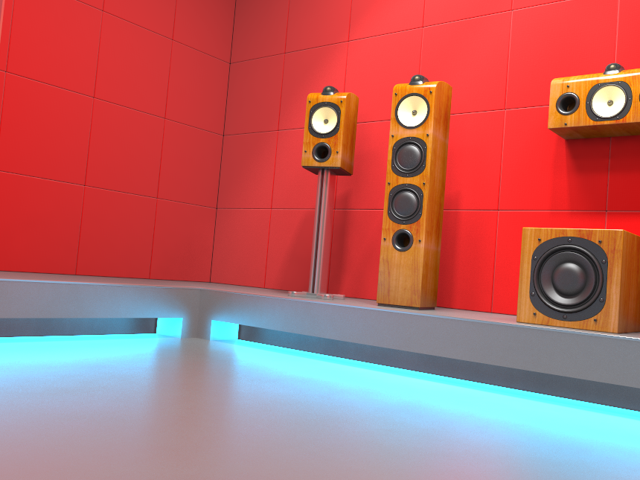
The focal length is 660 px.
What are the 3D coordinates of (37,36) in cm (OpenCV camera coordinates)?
(-147, -106, 343)

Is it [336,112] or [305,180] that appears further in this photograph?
[305,180]

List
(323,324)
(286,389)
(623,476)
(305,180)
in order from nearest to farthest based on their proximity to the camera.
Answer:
(623,476), (286,389), (323,324), (305,180)

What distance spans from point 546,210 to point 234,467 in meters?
2.28

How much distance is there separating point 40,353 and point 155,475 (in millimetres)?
1431

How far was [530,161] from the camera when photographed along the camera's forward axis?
3141 mm

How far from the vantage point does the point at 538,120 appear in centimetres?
314

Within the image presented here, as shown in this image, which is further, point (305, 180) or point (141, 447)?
point (305, 180)

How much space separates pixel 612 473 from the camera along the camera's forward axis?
1405 mm

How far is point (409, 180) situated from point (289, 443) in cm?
170

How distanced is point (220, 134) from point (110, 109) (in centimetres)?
86

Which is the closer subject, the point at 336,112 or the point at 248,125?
the point at 336,112

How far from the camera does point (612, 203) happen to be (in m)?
2.90

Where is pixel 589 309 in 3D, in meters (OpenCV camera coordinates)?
(0.95, 0.24, 2.33)

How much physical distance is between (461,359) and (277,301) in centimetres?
93

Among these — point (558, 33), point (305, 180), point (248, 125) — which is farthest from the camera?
point (248, 125)

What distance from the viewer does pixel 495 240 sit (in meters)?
3.22

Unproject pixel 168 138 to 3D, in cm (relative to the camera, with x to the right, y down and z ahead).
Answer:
(-95, -63, 412)

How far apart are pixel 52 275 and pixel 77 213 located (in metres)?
0.47

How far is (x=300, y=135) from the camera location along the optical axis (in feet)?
13.3

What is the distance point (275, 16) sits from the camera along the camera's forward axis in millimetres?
4281

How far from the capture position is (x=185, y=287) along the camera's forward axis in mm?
3239

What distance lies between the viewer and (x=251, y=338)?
3349 mm
